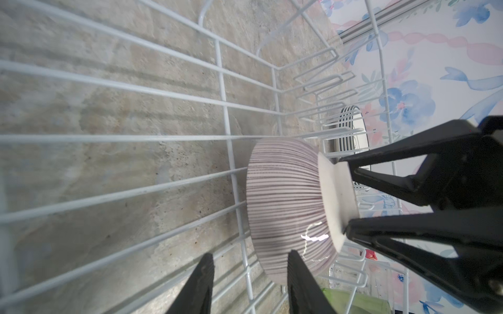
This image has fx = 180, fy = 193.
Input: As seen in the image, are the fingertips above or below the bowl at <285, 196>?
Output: The fingertips appear below the bowl at <285, 196> in the image.
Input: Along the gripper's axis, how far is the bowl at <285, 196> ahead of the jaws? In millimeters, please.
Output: That'd be 24 millimeters.
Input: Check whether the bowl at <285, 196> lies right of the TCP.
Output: Yes.
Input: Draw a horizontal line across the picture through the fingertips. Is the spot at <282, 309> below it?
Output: Yes.
